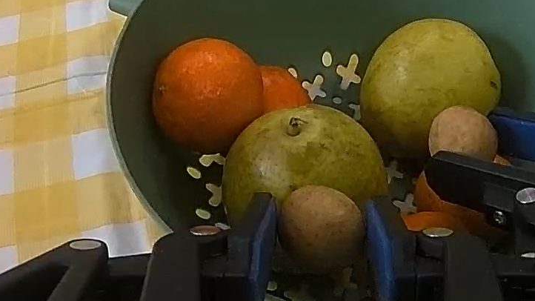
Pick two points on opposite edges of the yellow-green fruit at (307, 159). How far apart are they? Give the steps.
Actual size ~ 5.5 cm
Opposite edges: (224, 169), (378, 151)
Size in the image = sqrt((378 - 224)**2 + (169 - 151)**2) = 155 px
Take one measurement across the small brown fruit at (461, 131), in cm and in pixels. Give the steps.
Actual size ~ 2.4 cm
Opposite edges: (430, 128), (497, 135)
Size in the image = sqrt((497 - 430)**2 + (135 - 128)**2) = 67 px
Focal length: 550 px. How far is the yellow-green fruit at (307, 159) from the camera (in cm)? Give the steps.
Distance = focal length * actual size / size in the image = 550 * 5.5 / 155 = 19.5 cm
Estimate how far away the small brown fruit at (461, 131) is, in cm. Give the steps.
Distance = focal length * actual size / size in the image = 550 * 2.4 / 67 = 19.7 cm
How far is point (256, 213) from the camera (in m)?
0.131
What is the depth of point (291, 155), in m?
0.182
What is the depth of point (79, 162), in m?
0.246
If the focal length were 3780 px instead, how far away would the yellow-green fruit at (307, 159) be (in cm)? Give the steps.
Distance = focal length * actual size / size in the image = 3780 * 5.5 / 155 = 134.1 cm
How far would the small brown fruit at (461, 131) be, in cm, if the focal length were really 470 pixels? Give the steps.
Distance = focal length * actual size / size in the image = 470 * 2.4 / 67 = 16.8 cm
